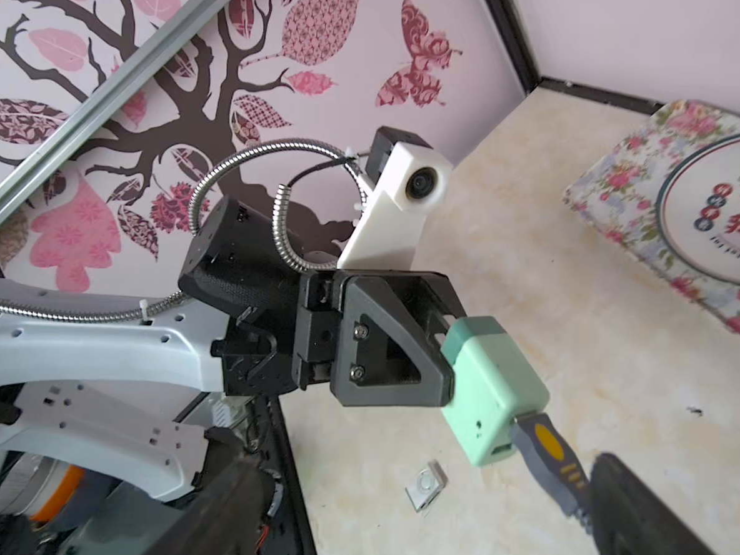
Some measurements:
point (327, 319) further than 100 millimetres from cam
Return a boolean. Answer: true
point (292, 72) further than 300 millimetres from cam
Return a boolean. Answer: true
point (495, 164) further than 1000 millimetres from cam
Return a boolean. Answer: false
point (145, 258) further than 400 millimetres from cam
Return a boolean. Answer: true
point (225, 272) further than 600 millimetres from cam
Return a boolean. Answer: false
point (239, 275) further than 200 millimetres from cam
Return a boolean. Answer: true
